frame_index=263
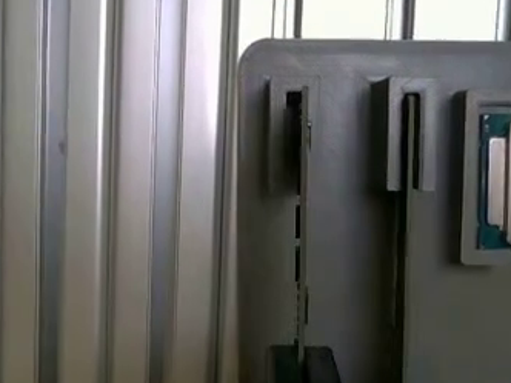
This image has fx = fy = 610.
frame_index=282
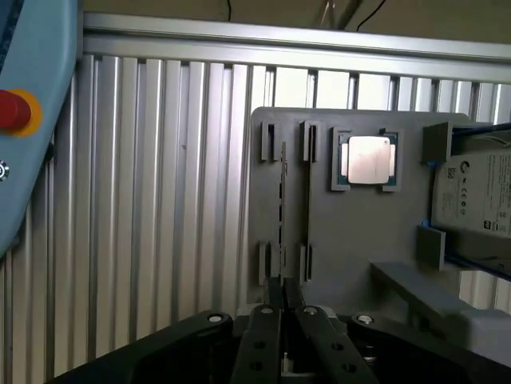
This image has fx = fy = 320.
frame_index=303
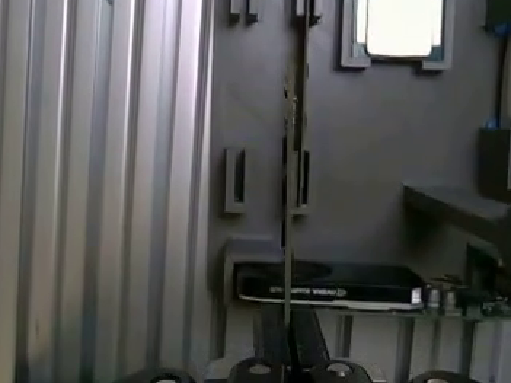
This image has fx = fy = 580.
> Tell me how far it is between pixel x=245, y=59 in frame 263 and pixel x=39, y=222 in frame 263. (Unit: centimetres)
9.2 cm
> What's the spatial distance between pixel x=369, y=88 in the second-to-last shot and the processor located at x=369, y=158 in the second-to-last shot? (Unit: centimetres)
7.1 cm
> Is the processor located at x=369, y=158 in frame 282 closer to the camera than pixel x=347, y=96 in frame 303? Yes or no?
yes
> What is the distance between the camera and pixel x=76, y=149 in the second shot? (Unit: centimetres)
29.2 cm
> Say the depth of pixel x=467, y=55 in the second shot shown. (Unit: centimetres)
29.6 cm
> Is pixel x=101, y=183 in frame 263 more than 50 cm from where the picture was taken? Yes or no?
no
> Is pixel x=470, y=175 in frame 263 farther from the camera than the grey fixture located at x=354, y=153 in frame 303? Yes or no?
no
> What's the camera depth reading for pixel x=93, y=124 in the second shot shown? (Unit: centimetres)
29.2 cm
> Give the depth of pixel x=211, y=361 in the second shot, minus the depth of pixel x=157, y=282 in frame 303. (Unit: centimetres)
-25.3 cm
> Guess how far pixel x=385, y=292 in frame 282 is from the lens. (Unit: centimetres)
30.3 cm
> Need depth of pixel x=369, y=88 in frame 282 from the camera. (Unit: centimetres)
29.6 cm
